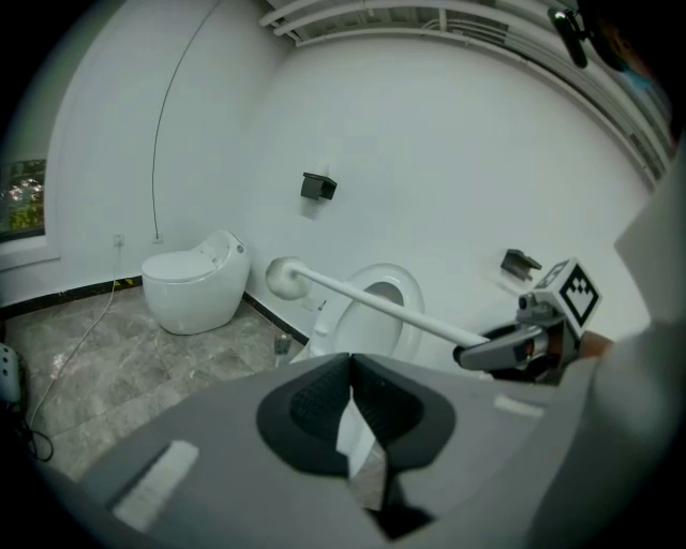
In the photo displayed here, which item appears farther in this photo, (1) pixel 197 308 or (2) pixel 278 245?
(2) pixel 278 245

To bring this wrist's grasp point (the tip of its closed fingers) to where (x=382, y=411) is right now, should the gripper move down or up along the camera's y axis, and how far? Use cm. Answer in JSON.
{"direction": "down", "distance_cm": 2.3}

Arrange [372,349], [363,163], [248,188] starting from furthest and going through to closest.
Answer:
1. [248,188]
2. [363,163]
3. [372,349]

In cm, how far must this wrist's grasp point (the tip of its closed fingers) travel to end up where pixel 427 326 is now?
13.0

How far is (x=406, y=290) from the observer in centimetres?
51.4

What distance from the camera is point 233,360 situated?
0.772 m

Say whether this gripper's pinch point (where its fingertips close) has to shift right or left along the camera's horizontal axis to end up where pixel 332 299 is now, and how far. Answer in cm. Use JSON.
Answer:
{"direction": "left", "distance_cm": 6.1}

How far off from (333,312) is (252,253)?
3.321 feet

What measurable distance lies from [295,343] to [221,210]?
4.480 feet

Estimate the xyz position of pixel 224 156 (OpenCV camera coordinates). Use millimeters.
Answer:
(-1064, -1018, 1012)

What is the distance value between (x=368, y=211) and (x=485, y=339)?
0.800 m

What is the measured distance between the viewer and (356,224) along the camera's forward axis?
0.873 meters

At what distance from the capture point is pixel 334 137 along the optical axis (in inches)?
32.11

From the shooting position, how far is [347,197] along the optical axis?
86.5cm

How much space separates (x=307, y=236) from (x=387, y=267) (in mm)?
639

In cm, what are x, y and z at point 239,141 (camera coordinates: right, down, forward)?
(-98.0, -120.3, 105.6)

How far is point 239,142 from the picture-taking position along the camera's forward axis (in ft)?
3.476

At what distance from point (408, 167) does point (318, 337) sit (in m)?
0.899

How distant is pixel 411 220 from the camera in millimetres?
767

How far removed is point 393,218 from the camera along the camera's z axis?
79.5 centimetres

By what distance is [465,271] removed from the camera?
0.708 meters

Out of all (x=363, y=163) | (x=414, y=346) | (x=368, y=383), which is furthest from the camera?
(x=363, y=163)

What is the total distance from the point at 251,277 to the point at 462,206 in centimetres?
153.6

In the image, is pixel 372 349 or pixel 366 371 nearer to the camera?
pixel 366 371

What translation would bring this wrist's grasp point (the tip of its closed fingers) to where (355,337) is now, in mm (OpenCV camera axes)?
(20, 186, 473)

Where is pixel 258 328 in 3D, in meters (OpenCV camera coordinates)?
(-0.672, 0.417, 1.100)
